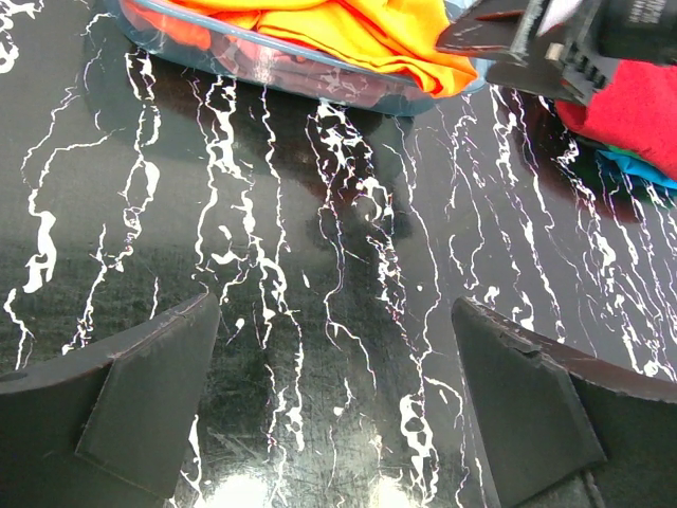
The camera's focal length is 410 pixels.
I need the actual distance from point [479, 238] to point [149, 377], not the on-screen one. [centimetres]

About 35.9 cm

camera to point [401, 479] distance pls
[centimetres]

About 28.2 cm

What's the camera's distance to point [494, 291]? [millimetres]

About 385 mm

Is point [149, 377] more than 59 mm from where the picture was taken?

Yes

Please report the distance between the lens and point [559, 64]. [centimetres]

About 25.1 cm

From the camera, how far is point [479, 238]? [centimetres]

About 40.3 cm

